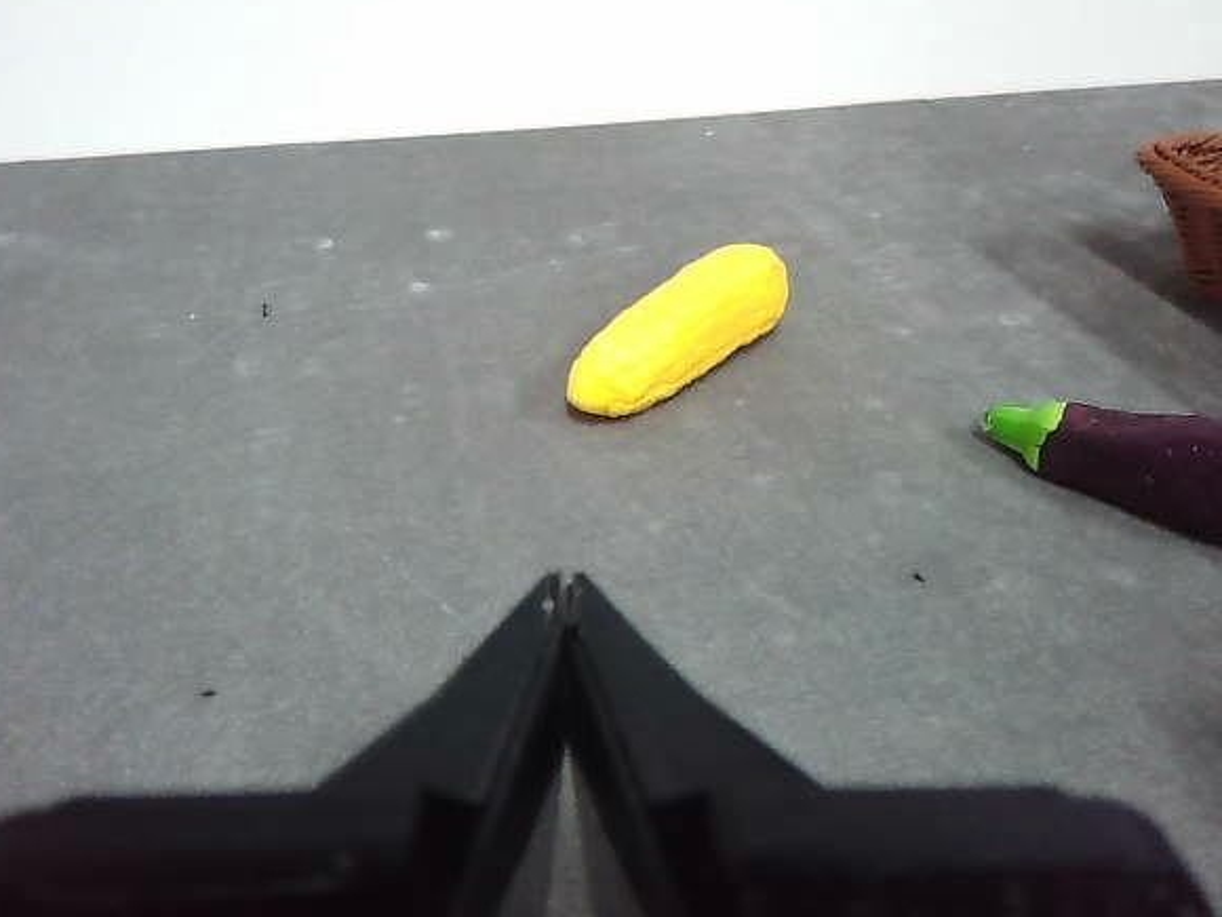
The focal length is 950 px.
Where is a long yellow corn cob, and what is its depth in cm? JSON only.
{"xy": [681, 327], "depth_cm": 38.3}
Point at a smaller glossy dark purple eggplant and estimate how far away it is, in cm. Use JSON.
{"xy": [1134, 464], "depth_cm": 32.3}
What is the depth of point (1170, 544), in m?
0.320
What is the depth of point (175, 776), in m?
0.246
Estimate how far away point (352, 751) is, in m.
0.252
